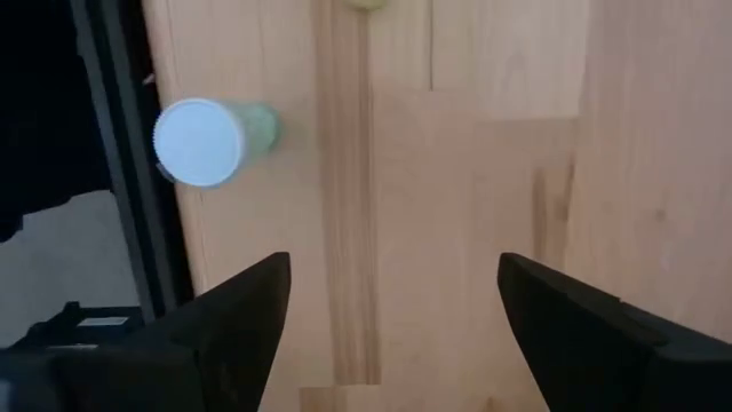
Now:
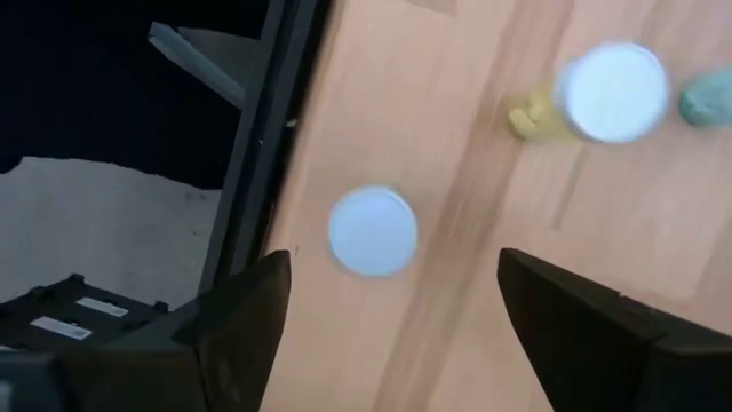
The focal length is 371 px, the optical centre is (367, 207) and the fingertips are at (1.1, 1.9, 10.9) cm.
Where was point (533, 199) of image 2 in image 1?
[398, 66]
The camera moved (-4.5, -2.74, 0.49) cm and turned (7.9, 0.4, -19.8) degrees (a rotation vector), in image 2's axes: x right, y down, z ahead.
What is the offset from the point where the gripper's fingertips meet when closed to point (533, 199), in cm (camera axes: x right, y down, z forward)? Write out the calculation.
Match in image 1: (398, 66)
Lens distortion: small
Corrected for the turn = (398, 66) rotated by (-7.9, -0.4, 19.8) degrees = (430, 138)
Disparity in x = 430 - 533 = -103 px
Pixels from centre = 430 - 367 = 63 px
Depth = (focal length * move right - pixels from centre * move ahead) / disparity = (371 * (-4.5) - 63 * 0.49) / (-103) = (-1669.5 - 30.87) / (-103) = -1700.37 / (-103) = 16.5 cm
Right of the camera = (x - centre x) * depth / focal length = (533 - 367) * 16.5 / 371 = 7.4 cm
Down from the camera = (y - centre y) * depth / focal length = (199 - 207) * 16.5 / 371 = -0.4 cm
Offset = (right, down, depth) - fingertips = (7.4, -0.4, 16.5) - (1.1, 1.9, 10.9) = (6.3, -2.3, 5.6) cm
Is that point where the fingertips would close? no
